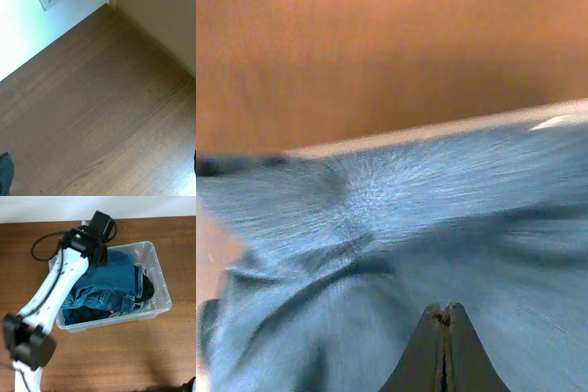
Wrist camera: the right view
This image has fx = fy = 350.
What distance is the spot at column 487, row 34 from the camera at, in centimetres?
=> 31 cm
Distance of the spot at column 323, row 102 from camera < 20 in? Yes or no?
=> yes
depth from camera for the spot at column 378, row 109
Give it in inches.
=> 13 in
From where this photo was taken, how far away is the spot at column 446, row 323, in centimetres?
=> 8 cm
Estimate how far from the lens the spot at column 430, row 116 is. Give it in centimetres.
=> 31 cm
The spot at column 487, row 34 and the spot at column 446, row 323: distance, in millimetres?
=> 297 mm
